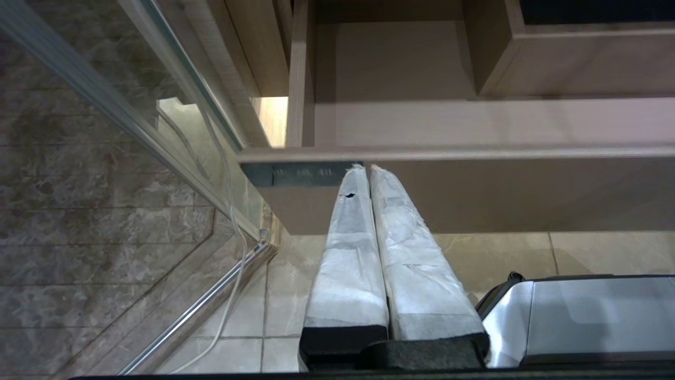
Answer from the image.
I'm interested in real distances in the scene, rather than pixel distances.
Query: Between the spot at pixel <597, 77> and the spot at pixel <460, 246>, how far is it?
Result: About 36.3 cm, straight-line.
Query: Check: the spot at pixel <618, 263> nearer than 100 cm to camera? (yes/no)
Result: yes
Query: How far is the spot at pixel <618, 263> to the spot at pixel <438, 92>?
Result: Just about 53.3 cm.
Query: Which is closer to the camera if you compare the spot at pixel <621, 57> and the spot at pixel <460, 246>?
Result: It's the spot at pixel <621, 57>.
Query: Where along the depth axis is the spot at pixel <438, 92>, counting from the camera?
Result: 50.4 cm, roughly.
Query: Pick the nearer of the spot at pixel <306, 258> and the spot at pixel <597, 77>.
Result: The spot at pixel <597, 77> is nearer.
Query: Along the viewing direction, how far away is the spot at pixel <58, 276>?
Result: The depth is 62.2 cm.
